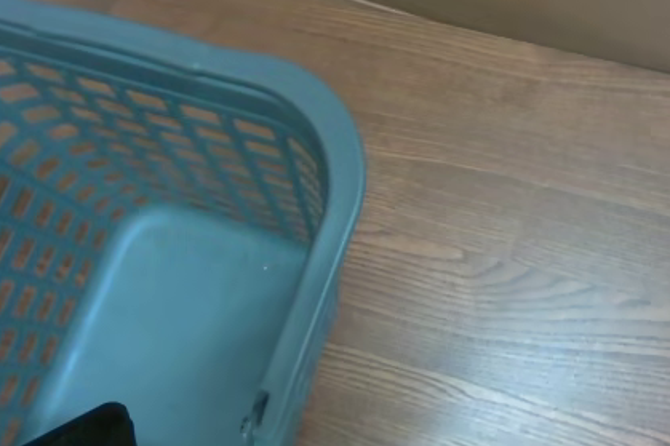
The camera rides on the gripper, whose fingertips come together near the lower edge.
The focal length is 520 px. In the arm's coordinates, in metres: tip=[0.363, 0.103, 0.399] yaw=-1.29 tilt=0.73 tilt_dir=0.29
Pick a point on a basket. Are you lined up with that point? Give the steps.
Basket: pixel (123, 160)
Going straight down, the gripper lands at: (396, 403)
Gap right in the image ≈ -0.225 m
Gap up in the image ≈ 0.189 m
Image right, in the arm's axes = (cos(yaw), sin(yaw)) = (cos(-1.29), sin(-1.29)) = (0.277, -0.961)
Image up, in the arm's axes = (-sin(yaw), cos(yaw)) = (0.961, 0.277)
Move = gap right × image right + gap up × image up = -0.225 × (0.277, -0.961) + 0.189 × (0.961, 0.277) = (0.119, 0.269) m
Goal = tip + move = (0.363, 0.103) + (0.119, 0.269) = (0.482, 0.372) m
Distance to move = √(0.119² + 0.269²) = 0.294 m
Lined up (within 0.02 m)? 0.294 ≥ 0.02, so no
